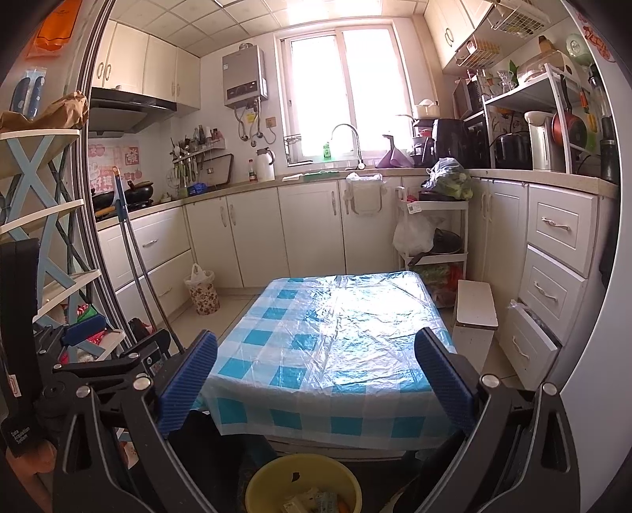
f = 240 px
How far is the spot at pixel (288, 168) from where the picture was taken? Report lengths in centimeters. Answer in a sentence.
Along the camera's viewing axis, the spot at pixel (288, 168) is 188.8 centimeters out.
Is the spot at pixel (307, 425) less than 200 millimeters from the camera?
No.
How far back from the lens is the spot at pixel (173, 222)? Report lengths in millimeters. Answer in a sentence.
The camera sees the spot at pixel (173, 222) at a depth of 1465 millimeters.
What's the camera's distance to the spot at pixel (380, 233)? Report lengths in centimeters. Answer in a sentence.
In this image, the depth of the spot at pixel (380, 233) is roughly 137.9 centimeters.
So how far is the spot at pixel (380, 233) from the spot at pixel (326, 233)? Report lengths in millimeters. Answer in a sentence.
The estimated distance from the spot at pixel (326, 233) to the spot at pixel (380, 233) is 322 millimeters.
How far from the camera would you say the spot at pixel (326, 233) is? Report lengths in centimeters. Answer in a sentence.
The spot at pixel (326, 233) sits 147.3 centimeters from the camera.
